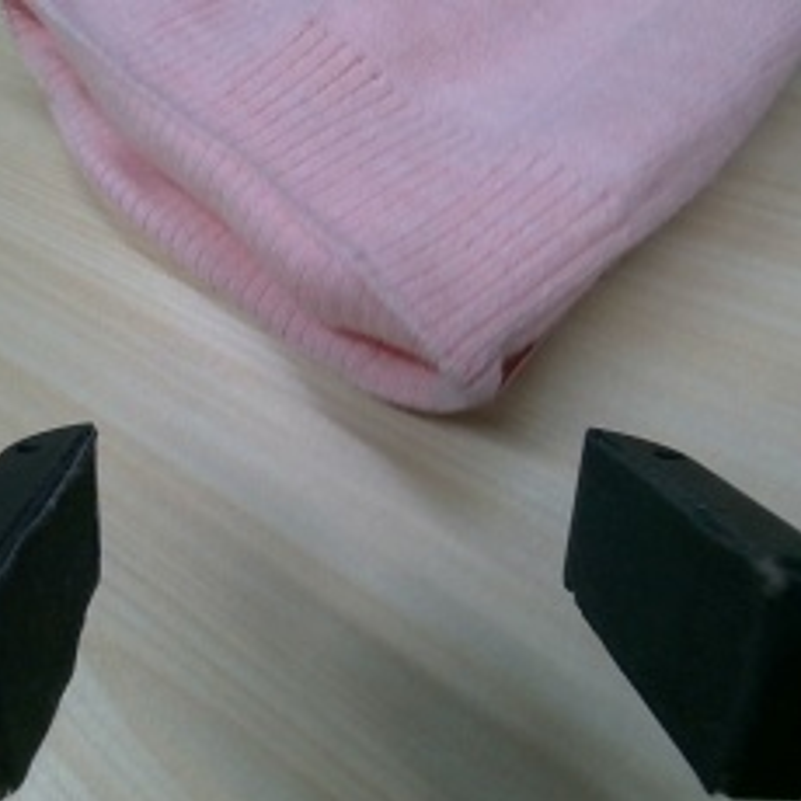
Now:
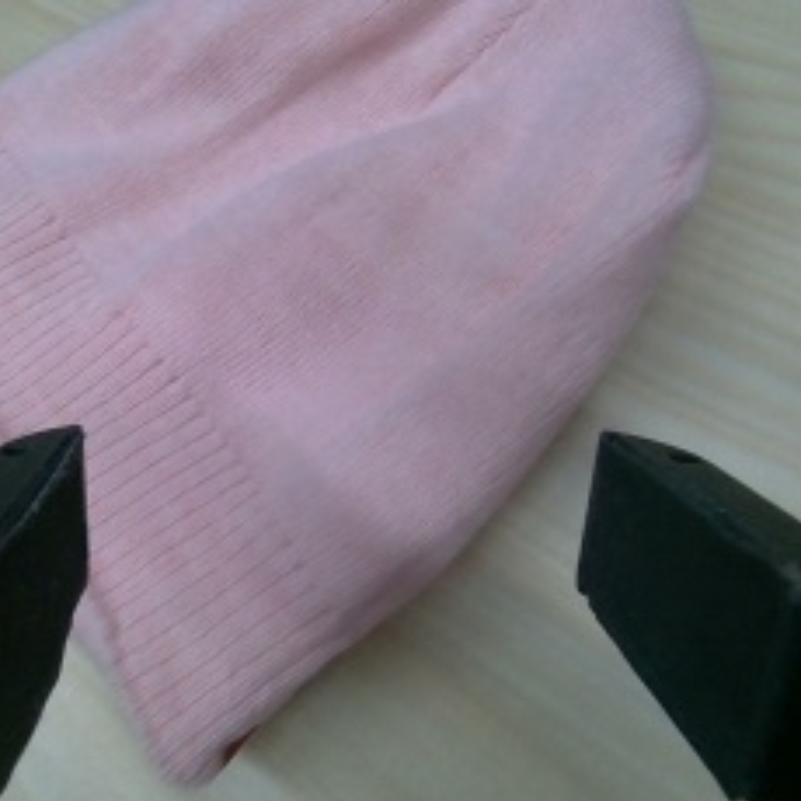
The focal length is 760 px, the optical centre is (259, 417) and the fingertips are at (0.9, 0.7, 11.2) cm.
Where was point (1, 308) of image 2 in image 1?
[183, 44]
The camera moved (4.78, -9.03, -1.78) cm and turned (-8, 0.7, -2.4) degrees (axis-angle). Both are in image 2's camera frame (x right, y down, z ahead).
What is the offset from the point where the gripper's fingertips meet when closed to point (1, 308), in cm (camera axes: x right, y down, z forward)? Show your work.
Same point in image 1: (183, 44)
Lens distortion: small
With the camera's turn undone = (183, 44) rotated by (8, -0.7, 2.4) degrees = (186, -102)
Disparity in y = -102 - 308 = -410 px
Pixels from centre = -102 - 417 = -519 px
Depth = (focal length * move down - pixels from centre * move ahead) / disparity = (760 * (-9.03) - (-519) * (-1.78)) / (-410) = (-6862.8 - 923.82) / (-410) = -7786.62 / (-410) = 19.0 cm
Right of the camera = (x - centre x) * depth / focal length = (1 - 259) * 19.0 / 760 = -6.5 cm
Down from the camera = (y - centre y) * depth / focal length = (308 - 417) * 19.0 / 760 = -2.7 cm
Offset = (right, down, depth) - fingertips = (-6.5, -2.7, 19.0) - (0.9, 0.7, 11.2) = (-7.4, -3.4, 7.8) cm
Between the fingers? no
